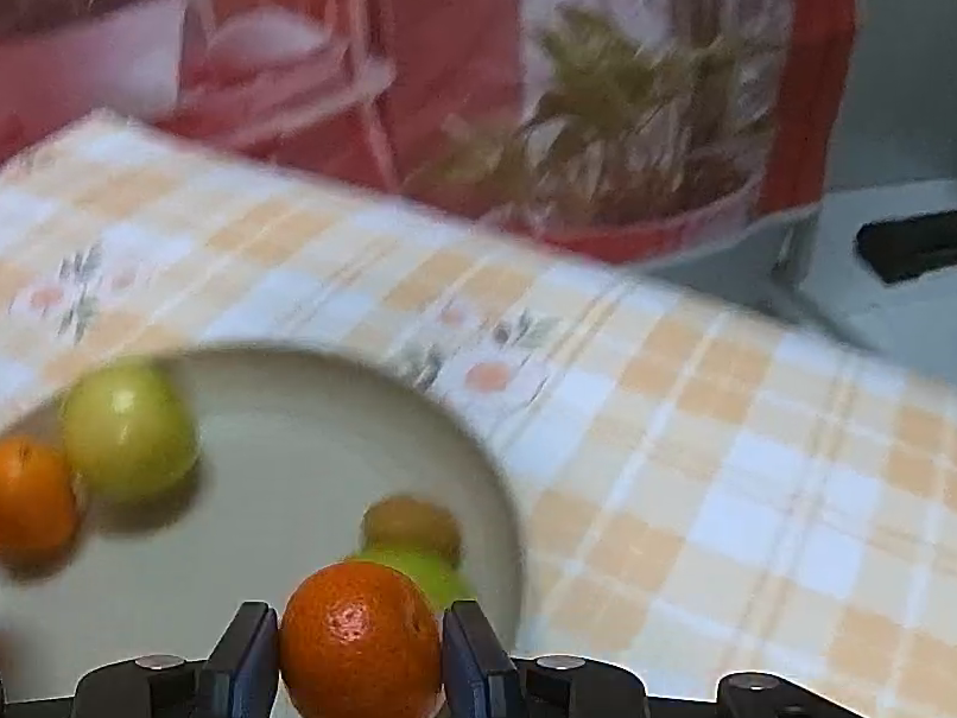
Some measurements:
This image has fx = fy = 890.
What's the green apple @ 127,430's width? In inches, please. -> roughly 1.6 in
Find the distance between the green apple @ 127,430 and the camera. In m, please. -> roughly 0.272 m
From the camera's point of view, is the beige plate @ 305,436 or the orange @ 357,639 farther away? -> the beige plate
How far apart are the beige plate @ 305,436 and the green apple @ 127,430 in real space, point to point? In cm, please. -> roughly 6.2 cm
